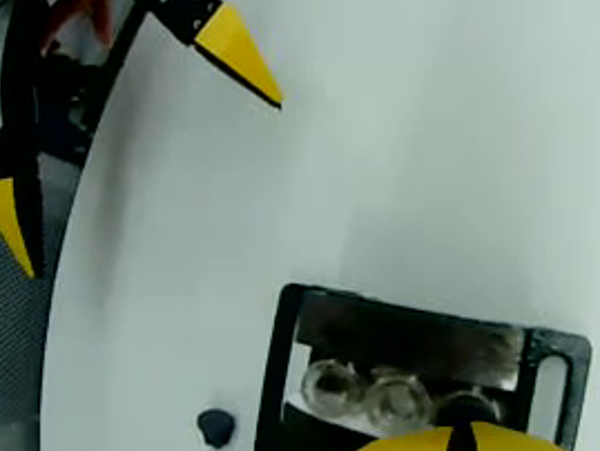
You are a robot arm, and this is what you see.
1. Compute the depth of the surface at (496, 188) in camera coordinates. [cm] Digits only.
19.3
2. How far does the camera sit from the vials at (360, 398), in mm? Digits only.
150
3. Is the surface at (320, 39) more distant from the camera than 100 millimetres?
yes
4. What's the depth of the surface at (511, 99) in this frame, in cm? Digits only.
20.0
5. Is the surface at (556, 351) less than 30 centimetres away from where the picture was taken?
yes
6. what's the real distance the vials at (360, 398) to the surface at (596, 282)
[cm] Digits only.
10.9
